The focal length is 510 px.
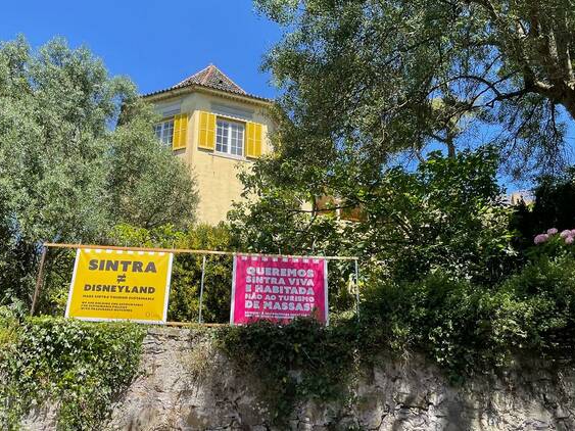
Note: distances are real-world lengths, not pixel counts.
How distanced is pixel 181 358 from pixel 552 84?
7661mm

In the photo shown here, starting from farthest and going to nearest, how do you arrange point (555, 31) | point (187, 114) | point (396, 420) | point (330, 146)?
point (187, 114) > point (330, 146) > point (555, 31) > point (396, 420)

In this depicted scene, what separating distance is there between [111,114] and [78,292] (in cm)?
824

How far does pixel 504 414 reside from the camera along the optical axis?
638 centimetres

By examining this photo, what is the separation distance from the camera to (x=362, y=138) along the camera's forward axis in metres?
9.60

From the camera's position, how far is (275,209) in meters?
9.29

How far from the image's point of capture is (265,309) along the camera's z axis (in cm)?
668

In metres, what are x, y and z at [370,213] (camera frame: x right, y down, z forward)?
(1.43, -0.03, 9.08)

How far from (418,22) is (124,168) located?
8630 mm

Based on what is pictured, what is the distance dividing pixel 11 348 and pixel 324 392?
3.79 meters

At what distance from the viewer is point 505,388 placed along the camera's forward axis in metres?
6.48

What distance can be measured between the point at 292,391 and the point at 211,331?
123 cm

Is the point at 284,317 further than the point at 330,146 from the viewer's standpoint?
No

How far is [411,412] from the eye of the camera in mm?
6305

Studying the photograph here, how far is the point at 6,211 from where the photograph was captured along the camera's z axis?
8531 millimetres

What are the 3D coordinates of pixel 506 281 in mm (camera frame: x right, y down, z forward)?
(2973, 900, 7250)

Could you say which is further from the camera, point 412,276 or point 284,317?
point 412,276

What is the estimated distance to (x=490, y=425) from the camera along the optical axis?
631cm

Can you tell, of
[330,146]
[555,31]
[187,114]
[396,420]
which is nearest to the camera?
[396,420]

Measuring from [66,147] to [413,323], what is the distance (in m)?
8.06

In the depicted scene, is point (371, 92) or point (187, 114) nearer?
point (371, 92)

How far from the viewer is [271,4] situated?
9111mm

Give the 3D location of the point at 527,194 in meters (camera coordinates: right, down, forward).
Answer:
(5.44, -0.48, 12.12)
